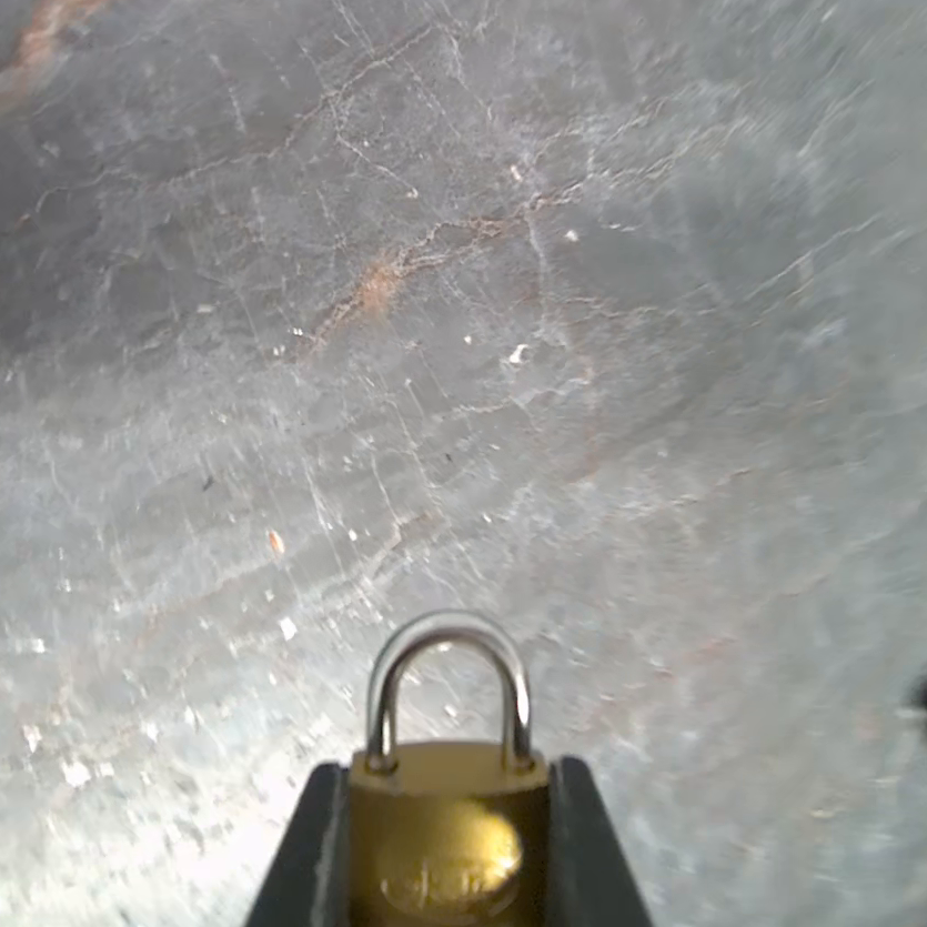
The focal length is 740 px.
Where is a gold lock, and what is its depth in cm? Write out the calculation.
Position in the image: (449, 803)
Opposite edges: (350, 803), (547, 803)
Size in the image = 547 - 350 = 197 px
Real size ≈ 2.3 cm
Distance = focal length * real size / size in the image = 740 * 2.3 / 197 = 8.6 cm
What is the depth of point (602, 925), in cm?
6.7
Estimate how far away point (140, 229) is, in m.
0.212
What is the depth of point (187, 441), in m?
0.216
